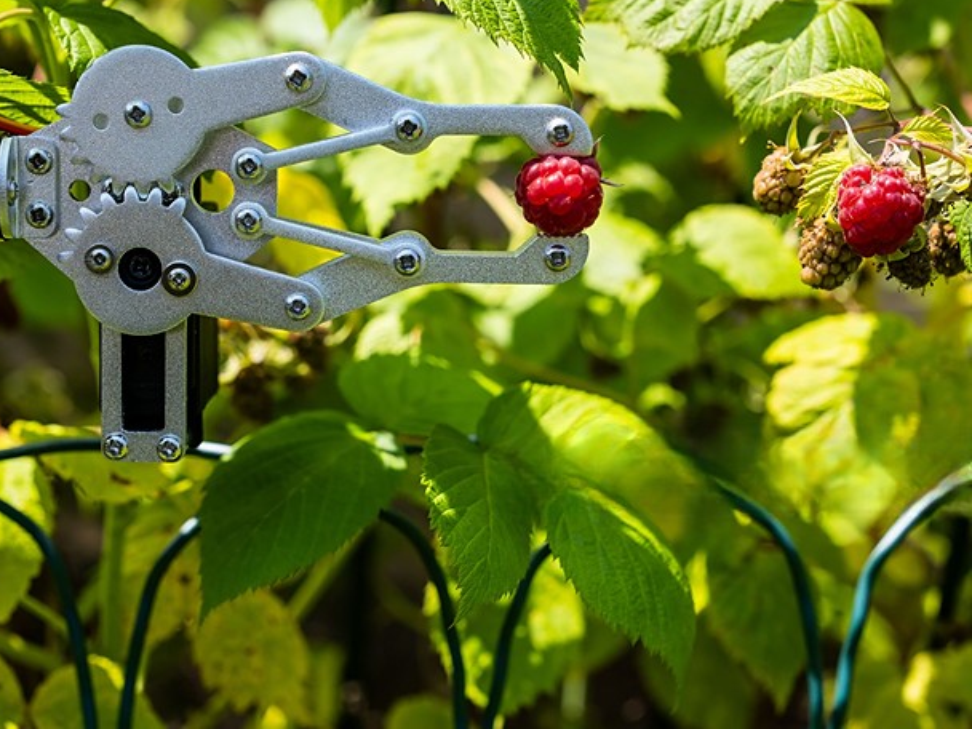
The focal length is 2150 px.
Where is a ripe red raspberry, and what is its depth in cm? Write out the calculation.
Pixel: (878, 208)
Edge pixels: (865, 163), (888, 253)
Apparent size = sqrt((888 - 865)^2 + (253 - 163)^2) = 93 px
Physical size ≈ 2.0 cm
Distance from the camera = focal length * physical size / apparent size = 2150 * 2.0 / 93 = 46.2 cm
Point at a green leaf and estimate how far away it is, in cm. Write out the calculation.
Pixel: (592, 451)
Edge pixels: (489, 406), (705, 517)
Apparent size = sqrt((705 - 489)^2 + (517 - 406)^2) = 243 px
Physical size ≈ 6.1 cm
Distance from the camera = focal length * physical size / apparent size = 2150 * 6.1 / 243 = 54.0 cm
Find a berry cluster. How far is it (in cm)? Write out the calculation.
Pixel: (864, 218)
Edge pixels: (753, 183), (960, 246)
Apparent size = sqrt((960 - 753)^2 + (246 - 183)^2) = 216 px
Physical size ≈ 4.8 cm
Distance from the camera = focal length * physical size / apparent size = 2150 * 4.8 / 216 = 47.8 cm
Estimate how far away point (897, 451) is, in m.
0.62
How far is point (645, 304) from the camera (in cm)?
68.5
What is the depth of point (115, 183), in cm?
46.0
